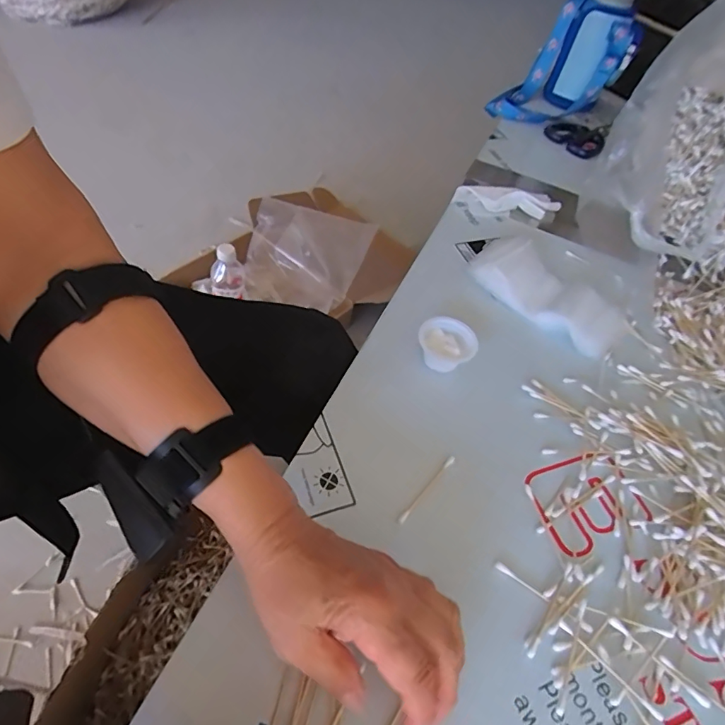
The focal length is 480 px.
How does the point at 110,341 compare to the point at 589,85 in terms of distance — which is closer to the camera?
the point at 110,341

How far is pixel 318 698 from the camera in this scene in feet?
0.928

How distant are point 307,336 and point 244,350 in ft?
0.203

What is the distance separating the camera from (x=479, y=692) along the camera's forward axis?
0.974 ft

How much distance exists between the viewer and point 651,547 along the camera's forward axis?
1.191ft

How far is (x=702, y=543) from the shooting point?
0.358 m

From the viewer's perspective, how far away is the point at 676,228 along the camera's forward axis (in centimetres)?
56.0

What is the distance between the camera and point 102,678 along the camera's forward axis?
0.593m

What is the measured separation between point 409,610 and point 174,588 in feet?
1.717

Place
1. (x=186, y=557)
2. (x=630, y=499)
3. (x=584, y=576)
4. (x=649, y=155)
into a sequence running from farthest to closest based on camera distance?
(x=186, y=557)
(x=649, y=155)
(x=630, y=499)
(x=584, y=576)

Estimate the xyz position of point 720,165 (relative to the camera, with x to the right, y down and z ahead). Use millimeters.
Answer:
(371, -204, 493)

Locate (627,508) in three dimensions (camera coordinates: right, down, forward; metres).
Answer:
(0.213, 0.118, 0.383)

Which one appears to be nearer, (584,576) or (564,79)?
(584,576)

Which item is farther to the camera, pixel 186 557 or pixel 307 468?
pixel 186 557

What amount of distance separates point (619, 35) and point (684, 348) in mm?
551

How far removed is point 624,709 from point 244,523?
0.869 feet

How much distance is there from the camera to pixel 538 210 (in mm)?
614

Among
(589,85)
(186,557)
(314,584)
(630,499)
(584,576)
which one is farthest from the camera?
(589,85)

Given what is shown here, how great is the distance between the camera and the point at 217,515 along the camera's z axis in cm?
26.7

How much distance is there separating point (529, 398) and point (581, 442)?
0.057 m

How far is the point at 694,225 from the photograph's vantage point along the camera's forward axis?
54.2cm

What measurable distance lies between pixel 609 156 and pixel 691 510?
432 millimetres

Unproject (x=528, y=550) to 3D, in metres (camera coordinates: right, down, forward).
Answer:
(0.123, 0.140, 0.352)
